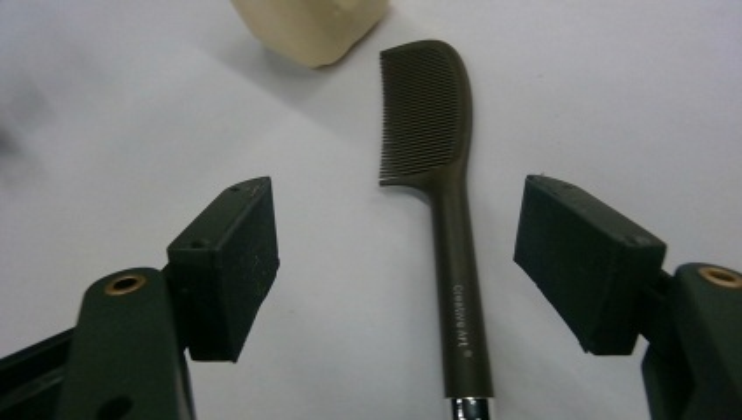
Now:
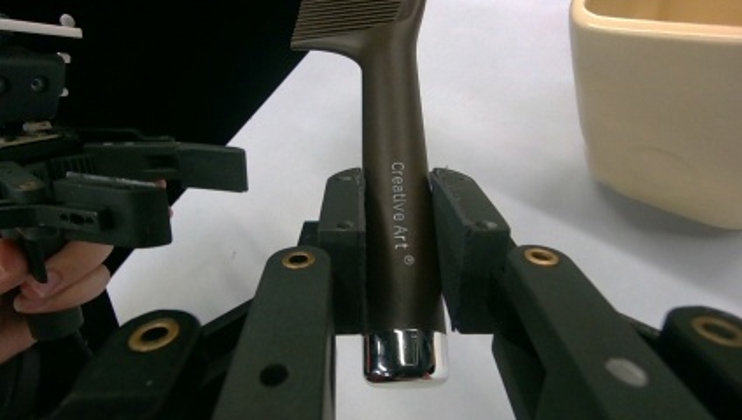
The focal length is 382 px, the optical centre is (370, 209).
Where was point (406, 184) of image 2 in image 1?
moved
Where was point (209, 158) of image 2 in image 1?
moved
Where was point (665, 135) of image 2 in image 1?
out of view
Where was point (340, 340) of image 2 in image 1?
[55, 162]
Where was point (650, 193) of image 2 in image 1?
[271, 40]
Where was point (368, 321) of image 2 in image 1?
on the gripper
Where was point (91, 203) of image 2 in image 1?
out of view
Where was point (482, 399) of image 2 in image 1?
[144, 186]
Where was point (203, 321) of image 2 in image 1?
out of view
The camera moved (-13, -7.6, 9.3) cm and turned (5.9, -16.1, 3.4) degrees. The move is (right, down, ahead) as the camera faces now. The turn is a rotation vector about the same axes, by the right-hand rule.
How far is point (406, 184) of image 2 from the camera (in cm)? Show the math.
Match in image 1: it moved, so can't triangulate
Depth by eye ≈ 9.1 cm
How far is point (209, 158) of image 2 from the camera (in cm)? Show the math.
Match in image 1: it moved, so can't triangulate
Depth by eye ≈ 20.4 cm
